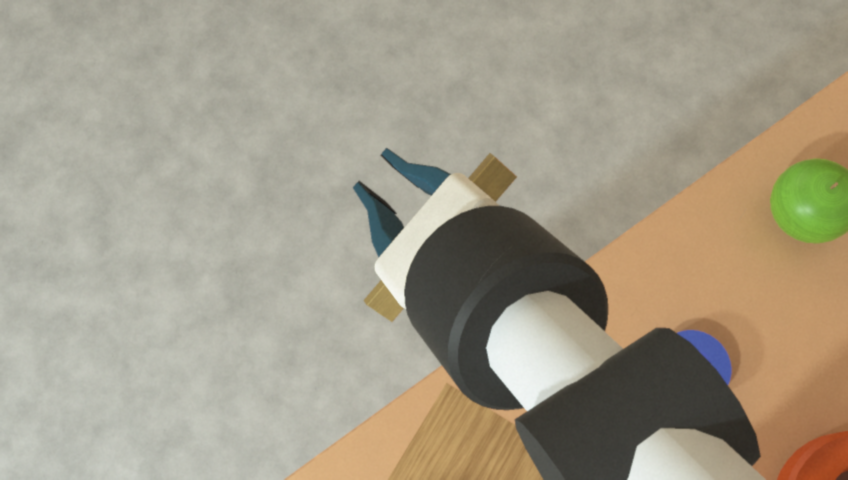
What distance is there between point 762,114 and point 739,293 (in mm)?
1086

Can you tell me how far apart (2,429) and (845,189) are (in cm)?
147.9

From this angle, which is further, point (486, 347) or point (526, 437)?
point (486, 347)

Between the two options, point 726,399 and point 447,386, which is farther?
point 447,386

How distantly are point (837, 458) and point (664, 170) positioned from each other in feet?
3.522

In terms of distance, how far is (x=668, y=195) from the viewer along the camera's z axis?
173.9 cm

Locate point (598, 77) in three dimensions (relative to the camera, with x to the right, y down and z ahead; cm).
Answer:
(35.2, -32.8, 181.3)

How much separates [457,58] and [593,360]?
5.181ft

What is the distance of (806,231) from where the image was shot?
0.779 metres

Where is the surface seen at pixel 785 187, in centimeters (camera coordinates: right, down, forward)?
(31.6, -4.6, 78.4)

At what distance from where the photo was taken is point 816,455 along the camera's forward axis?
29.01 inches

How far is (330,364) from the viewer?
1.660 m

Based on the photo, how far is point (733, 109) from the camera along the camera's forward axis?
1.787 m

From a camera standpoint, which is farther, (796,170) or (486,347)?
(796,170)

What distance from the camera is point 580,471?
0.272 metres

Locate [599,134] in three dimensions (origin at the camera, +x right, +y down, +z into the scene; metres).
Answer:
(0.347, -0.209, 1.778)

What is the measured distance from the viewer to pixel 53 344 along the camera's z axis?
1682mm

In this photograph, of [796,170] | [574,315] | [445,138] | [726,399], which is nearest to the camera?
[726,399]

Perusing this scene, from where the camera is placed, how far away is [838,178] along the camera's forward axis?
0.769m

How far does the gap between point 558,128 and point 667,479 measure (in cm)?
156.2

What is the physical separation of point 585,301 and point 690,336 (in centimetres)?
45.8

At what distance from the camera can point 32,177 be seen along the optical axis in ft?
5.833

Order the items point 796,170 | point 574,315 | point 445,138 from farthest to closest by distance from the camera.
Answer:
point 445,138 → point 796,170 → point 574,315
